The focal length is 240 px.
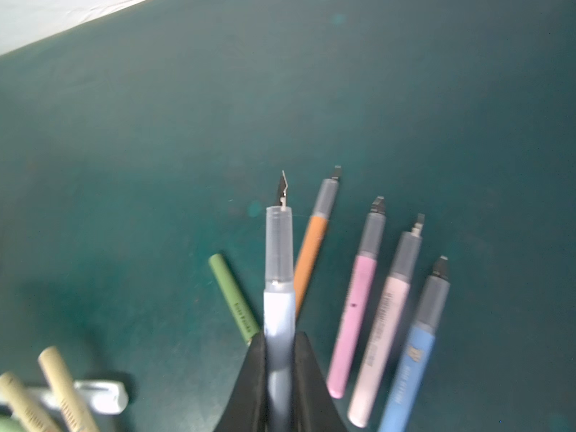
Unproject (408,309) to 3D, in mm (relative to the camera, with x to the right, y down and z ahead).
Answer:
(75, 54, 156)

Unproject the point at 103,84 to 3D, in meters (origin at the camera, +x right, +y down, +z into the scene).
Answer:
(-0.269, -0.180, 0.339)

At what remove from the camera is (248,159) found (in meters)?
0.229

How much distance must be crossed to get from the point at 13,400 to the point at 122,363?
0.079m

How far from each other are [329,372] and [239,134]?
0.668 feet

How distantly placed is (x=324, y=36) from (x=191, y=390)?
32.6cm

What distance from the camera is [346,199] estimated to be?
19.1 centimetres

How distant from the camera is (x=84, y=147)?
30.0cm

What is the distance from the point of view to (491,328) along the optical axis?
0.470 ft

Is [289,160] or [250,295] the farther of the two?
[289,160]

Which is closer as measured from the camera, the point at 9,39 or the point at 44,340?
the point at 44,340

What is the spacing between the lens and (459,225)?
16.5 cm

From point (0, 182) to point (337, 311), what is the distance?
18.41 inches

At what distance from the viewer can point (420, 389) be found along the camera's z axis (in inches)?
5.57

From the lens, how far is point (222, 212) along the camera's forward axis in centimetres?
21.6

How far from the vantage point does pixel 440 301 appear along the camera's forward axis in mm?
147

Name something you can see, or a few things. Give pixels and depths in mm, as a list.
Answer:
- bare-nibbed pen [280, 262]: 90 mm
- green pen [235, 299]: 177 mm

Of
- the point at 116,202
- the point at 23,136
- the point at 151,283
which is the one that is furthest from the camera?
the point at 23,136
